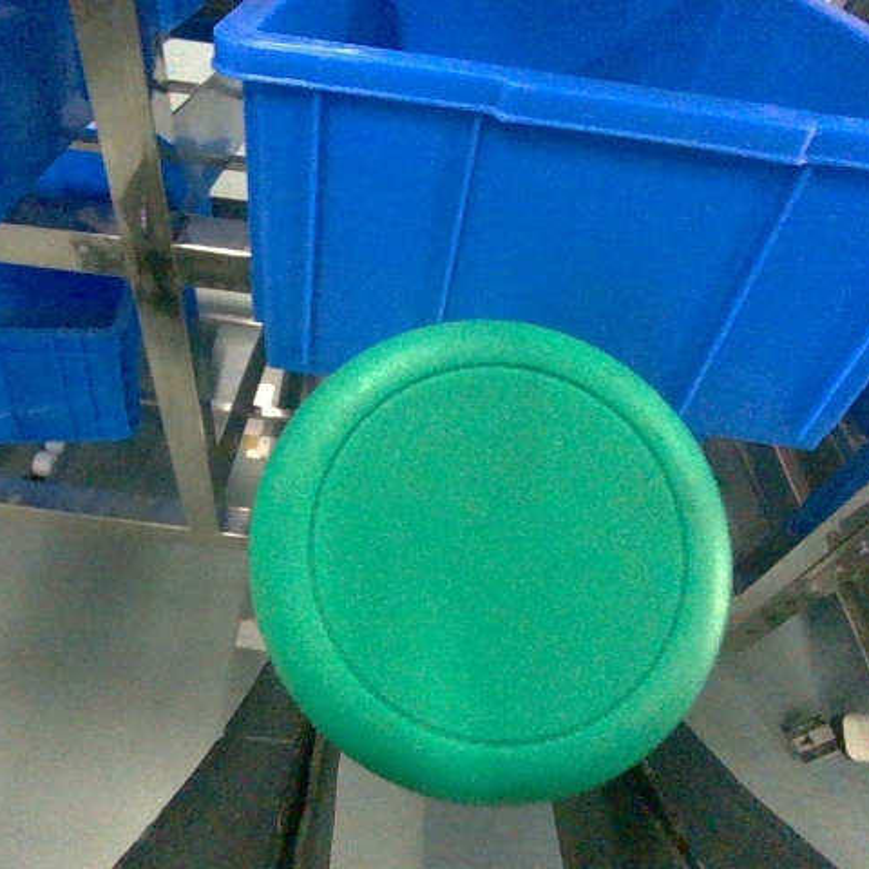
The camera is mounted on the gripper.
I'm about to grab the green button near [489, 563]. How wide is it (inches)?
around 1.7 inches
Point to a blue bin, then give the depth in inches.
[594, 218], 12.5 inches
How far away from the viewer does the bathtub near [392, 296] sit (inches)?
not in frame
